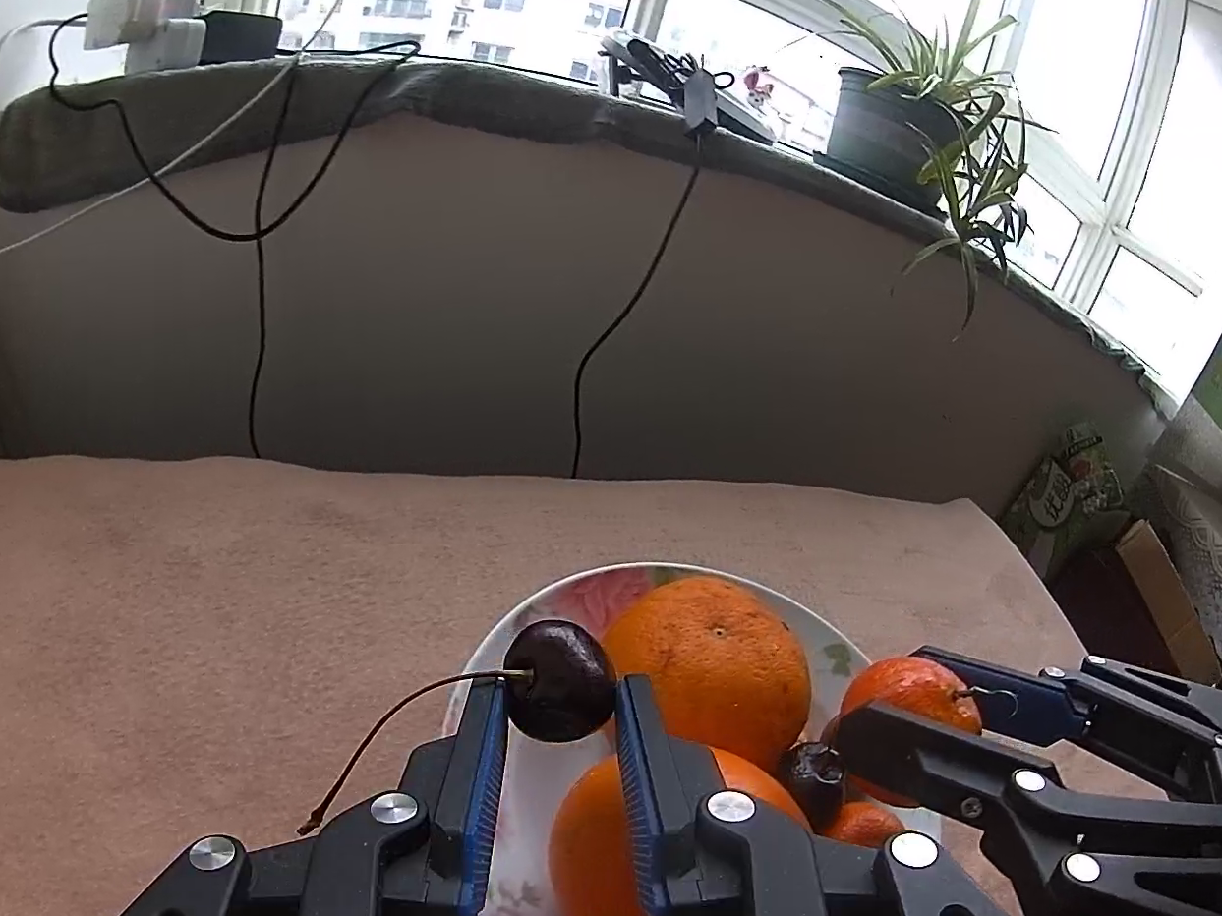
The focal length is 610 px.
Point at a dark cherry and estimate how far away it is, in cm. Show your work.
Position in the image: (562, 682)
Edges: (559, 619), (559, 743)
Size in the image = 743 - 619 = 124 px
True size: about 2.5 cm
Distance from the camera = focal length * true size / size in the image = 610 * 2.5 / 124 = 12.3 cm
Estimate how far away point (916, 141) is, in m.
0.363
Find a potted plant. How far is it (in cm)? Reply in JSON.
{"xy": [916, 112], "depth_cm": 33.9}
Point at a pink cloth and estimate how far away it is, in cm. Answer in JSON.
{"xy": [131, 623], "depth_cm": 19.0}
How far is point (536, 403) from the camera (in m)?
0.427
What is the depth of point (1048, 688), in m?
0.121
